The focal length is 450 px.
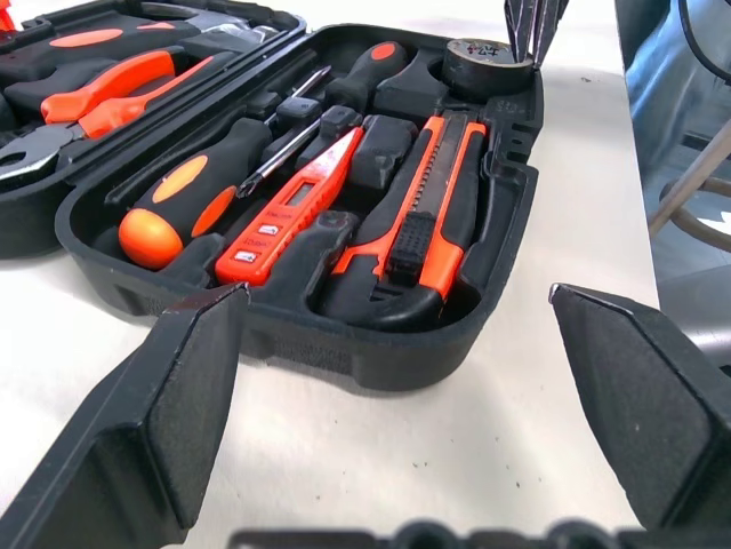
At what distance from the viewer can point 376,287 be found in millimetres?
134

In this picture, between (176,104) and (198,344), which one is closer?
(198,344)

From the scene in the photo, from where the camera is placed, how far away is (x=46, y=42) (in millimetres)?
240

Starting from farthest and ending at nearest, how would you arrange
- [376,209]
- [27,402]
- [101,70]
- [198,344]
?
[101,70], [376,209], [27,402], [198,344]

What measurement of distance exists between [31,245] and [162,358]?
12.5cm

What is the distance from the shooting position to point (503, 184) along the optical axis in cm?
17.3

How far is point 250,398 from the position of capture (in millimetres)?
131

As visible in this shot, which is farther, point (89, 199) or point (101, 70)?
point (101, 70)

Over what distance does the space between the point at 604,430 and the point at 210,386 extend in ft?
0.232

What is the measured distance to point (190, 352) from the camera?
70 millimetres

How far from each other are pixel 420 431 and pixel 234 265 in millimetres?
71

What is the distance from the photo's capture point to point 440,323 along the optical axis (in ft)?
0.440

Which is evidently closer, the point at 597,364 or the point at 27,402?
the point at 597,364

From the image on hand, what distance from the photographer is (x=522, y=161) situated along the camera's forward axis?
0.596 feet

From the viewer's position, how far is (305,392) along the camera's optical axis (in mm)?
134

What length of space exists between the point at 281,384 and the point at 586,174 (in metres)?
0.192

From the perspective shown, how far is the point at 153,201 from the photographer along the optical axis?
0.488 ft

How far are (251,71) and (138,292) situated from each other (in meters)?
0.148

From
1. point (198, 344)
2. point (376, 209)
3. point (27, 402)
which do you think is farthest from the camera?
point (376, 209)

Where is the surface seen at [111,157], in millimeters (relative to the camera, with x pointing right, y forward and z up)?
(-93, 166, 44)

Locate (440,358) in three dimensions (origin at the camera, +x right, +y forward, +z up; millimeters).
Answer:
(19, 116, -20)

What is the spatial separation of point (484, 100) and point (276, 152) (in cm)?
12.1

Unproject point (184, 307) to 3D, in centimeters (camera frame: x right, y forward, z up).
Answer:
(-3.2, 8.0, -0.5)
